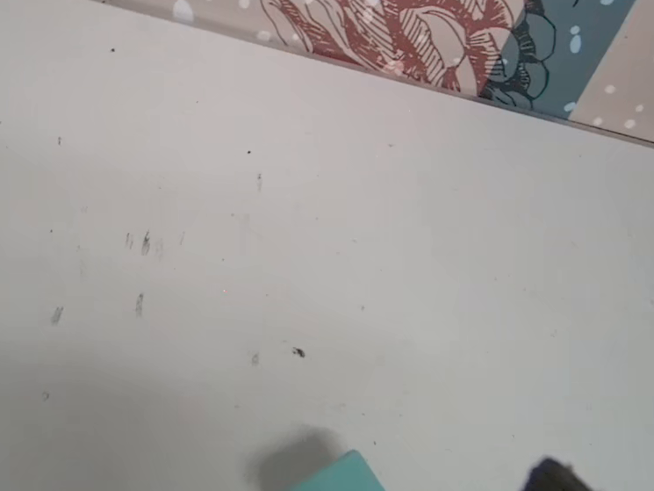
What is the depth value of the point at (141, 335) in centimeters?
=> about 28.7 centimeters
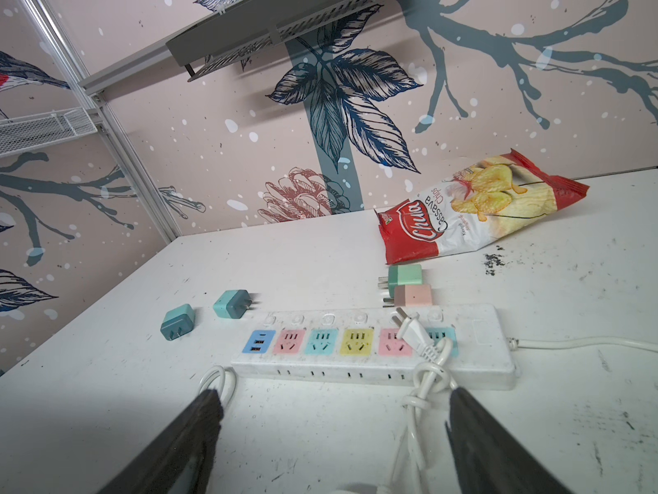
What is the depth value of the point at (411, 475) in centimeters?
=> about 22.1 centimeters
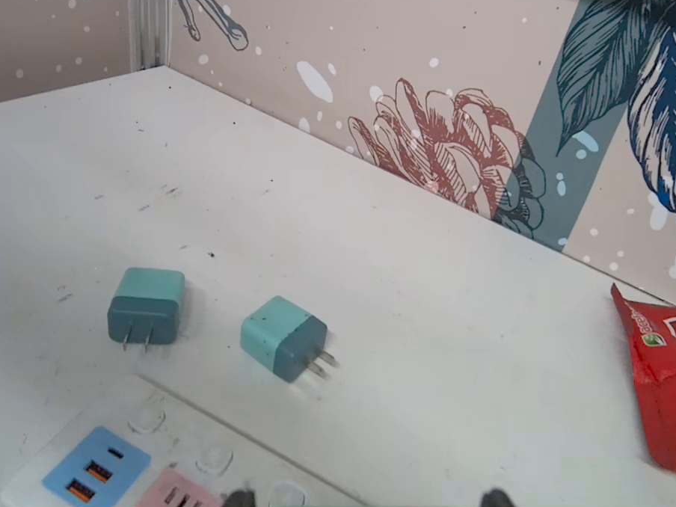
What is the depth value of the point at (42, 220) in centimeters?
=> about 42.4 centimeters
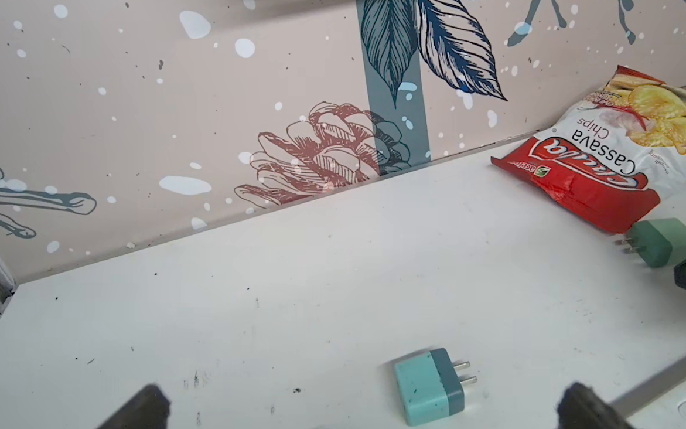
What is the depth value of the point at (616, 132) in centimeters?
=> about 48.1 centimeters
